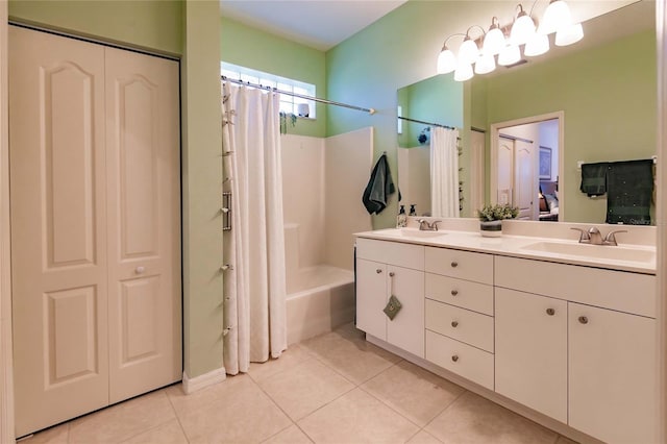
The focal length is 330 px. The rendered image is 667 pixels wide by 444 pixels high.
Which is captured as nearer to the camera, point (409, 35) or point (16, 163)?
point (16, 163)

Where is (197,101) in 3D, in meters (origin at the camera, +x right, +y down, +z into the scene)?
(-0.80, -0.71, 1.94)

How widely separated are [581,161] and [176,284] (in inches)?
98.4

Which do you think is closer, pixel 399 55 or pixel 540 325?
pixel 540 325

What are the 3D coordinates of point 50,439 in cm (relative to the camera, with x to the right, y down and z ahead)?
(-140, 108, 163)

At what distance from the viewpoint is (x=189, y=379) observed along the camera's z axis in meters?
1.97

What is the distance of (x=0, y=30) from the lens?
4.48ft

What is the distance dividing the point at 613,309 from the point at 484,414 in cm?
86

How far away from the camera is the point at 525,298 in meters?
1.61

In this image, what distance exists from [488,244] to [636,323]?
28.3 inches

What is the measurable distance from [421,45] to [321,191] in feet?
5.89

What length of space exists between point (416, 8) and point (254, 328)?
282 centimetres

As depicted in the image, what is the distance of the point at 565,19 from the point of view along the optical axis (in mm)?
1832

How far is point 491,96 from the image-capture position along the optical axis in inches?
89.6

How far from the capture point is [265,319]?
232cm

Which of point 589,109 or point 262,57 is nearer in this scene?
point 589,109

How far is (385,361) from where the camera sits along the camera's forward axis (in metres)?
2.32

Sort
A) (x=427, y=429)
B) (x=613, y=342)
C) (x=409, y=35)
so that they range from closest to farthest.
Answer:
(x=613, y=342)
(x=427, y=429)
(x=409, y=35)

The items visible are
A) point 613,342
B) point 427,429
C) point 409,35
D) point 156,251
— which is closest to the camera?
point 613,342

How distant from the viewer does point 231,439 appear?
1608mm

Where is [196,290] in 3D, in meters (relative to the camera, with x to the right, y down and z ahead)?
(-0.82, 0.41, 1.97)

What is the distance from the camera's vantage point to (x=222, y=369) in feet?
6.87

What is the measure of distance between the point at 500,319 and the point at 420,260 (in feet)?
1.83
